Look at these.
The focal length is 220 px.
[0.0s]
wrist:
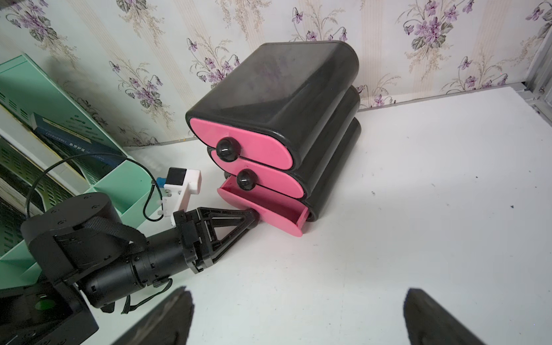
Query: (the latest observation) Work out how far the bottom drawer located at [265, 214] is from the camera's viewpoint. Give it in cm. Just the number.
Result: 36.7
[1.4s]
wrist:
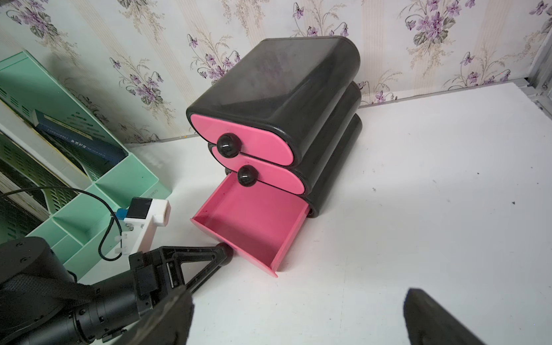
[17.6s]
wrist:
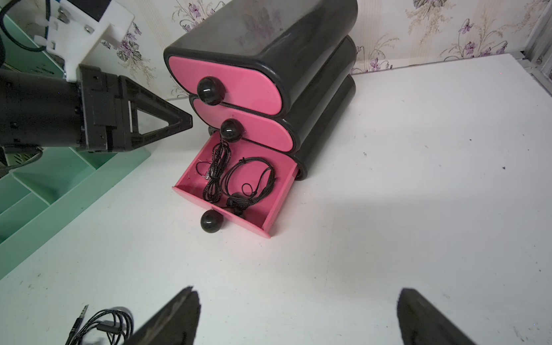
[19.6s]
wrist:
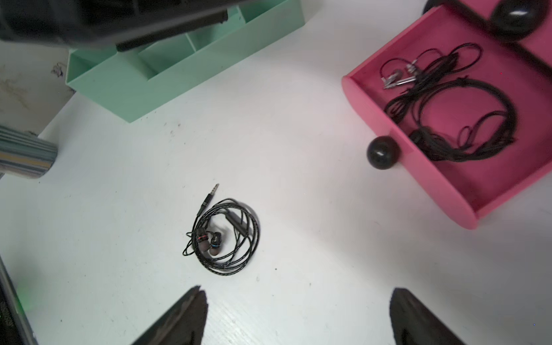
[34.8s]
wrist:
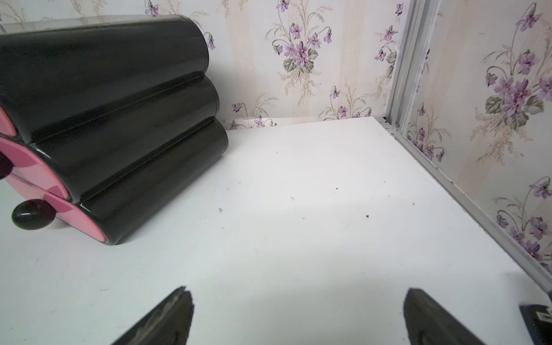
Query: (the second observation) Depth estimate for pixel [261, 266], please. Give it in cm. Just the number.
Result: 31.1
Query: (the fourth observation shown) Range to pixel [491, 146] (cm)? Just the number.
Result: 18.5
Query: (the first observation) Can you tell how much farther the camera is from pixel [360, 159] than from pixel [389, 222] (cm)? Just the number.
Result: 9.0
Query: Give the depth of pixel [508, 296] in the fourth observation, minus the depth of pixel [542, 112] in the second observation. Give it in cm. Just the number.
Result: -19.0
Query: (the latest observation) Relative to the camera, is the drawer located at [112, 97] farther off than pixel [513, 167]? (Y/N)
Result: N.
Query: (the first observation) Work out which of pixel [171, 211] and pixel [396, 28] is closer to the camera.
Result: pixel [171, 211]
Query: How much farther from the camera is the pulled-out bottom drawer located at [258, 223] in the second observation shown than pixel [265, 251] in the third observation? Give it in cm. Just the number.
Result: 8.3
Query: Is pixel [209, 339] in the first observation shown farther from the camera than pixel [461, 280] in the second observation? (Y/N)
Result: Y.
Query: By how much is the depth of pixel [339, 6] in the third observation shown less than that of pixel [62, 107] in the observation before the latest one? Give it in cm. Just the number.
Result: 22.0
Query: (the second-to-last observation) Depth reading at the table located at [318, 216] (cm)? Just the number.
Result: 23.1
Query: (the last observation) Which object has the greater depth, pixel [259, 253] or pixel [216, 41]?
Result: pixel [216, 41]
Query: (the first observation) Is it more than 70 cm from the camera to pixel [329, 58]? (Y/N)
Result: N.
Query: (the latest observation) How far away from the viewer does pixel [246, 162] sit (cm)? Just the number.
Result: 36.4
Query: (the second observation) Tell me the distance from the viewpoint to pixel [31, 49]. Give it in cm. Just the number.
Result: 56.3
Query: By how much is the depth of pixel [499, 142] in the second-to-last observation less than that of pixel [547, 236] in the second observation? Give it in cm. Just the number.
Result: 6.1
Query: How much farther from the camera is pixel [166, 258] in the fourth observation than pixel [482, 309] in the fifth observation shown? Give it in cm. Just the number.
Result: 10.5
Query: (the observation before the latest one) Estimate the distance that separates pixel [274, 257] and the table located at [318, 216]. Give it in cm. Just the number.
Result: 5.9
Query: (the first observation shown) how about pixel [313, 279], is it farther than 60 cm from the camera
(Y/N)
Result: N.
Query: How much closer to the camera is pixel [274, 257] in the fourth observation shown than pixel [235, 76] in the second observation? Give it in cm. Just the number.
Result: 10.2
